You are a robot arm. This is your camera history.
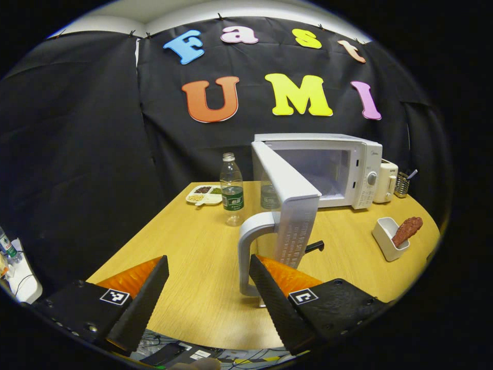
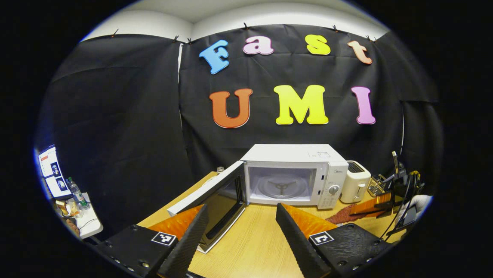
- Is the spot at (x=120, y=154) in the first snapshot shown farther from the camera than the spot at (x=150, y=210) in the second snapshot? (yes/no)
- no
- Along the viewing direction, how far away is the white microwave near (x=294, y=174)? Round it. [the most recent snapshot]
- 68 cm
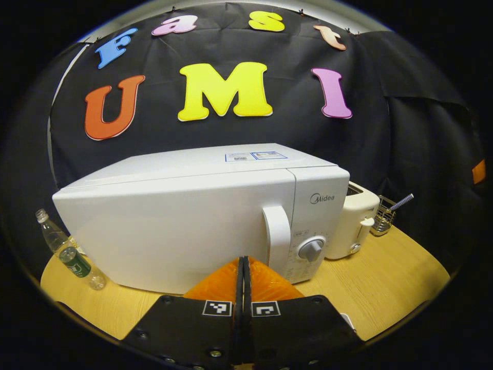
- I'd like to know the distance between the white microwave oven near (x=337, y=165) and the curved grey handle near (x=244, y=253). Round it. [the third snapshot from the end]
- 51 cm
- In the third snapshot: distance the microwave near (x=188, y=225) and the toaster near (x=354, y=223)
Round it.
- 28 cm
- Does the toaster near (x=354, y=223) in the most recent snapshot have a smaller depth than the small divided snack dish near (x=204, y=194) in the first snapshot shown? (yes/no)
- yes
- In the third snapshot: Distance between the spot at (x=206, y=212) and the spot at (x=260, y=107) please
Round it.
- 55 cm
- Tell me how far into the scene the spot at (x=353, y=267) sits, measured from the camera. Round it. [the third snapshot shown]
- 26 cm
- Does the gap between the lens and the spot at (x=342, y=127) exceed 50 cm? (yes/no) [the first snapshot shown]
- yes
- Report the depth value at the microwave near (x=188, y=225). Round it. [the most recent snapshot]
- 15 cm
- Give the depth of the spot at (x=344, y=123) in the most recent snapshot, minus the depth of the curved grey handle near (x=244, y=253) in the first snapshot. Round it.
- 42 cm
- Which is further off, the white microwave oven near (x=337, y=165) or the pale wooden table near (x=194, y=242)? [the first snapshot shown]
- the white microwave oven
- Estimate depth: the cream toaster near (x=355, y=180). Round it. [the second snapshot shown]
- 40 cm
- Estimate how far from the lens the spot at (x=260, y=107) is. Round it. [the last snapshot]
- 55 cm
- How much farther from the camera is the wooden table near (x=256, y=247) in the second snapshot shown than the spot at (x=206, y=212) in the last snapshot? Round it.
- 16 cm
